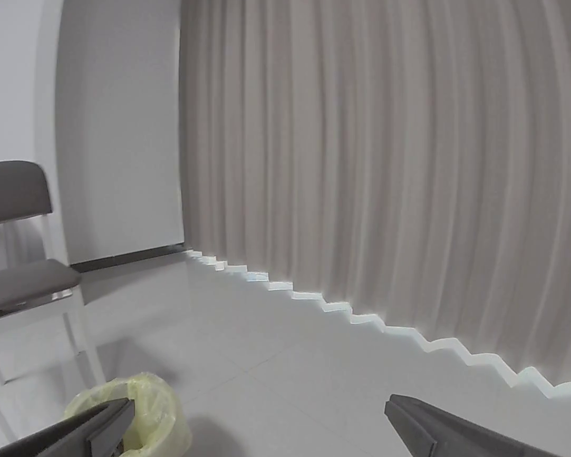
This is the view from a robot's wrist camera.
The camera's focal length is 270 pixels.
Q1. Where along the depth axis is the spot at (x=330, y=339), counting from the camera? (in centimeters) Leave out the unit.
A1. 113.6

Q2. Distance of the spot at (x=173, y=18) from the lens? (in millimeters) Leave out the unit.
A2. 2149

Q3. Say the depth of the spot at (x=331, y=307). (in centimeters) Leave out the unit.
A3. 146.3

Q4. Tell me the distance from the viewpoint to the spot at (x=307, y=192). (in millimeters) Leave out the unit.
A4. 1501

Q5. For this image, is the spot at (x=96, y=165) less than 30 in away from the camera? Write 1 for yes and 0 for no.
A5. 0

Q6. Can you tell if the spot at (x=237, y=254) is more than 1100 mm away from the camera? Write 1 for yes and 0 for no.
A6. 1

